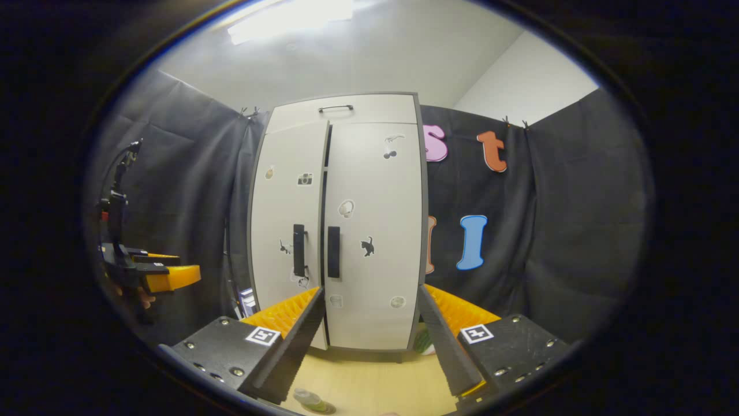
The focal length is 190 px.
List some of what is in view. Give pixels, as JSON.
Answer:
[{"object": "thin dark slit", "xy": [322, 232]}]

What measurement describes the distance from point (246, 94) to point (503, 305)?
351.7cm

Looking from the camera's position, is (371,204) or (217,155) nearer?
(371,204)

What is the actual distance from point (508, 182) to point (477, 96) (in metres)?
1.453

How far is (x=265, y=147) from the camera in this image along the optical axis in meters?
0.489

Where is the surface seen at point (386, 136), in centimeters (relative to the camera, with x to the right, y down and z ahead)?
(4.6, -24.5, 48.0)

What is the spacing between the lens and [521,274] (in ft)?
2.522

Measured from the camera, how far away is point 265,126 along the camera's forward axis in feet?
1.703

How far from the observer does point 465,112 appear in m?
0.833

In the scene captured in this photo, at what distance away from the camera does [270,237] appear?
0.450m

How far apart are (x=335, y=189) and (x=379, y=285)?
30.7 centimetres

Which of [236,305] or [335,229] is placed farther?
[236,305]

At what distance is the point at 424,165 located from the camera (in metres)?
0.469

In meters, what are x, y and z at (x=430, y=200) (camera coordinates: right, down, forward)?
(0.277, -0.061, 0.820)

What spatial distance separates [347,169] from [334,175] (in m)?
0.040

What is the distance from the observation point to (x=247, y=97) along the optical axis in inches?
62.16

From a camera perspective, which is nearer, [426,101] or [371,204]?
[371,204]

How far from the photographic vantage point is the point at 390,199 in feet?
1.516
